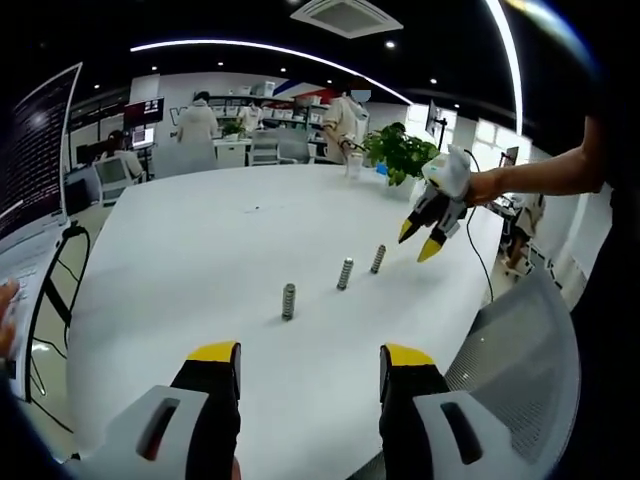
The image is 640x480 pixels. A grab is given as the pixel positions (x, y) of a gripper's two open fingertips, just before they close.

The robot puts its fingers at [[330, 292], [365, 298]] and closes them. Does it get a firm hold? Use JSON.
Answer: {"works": false, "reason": "misses"}

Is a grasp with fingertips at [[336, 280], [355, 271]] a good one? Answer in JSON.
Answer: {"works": true}

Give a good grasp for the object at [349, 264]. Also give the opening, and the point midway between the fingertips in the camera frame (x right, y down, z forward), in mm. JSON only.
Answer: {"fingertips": [[330, 267], [361, 282]], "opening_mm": 58, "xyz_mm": [49, 41, 332]}

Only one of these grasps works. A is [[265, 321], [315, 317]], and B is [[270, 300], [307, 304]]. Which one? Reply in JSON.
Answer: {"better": "B", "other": "misses"}

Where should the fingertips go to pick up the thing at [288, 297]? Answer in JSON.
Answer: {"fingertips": [[271, 303], [306, 304]]}

